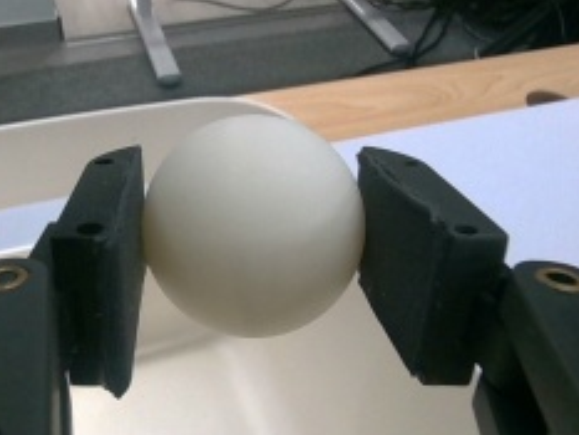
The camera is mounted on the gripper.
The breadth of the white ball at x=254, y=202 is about 42 millimeters.
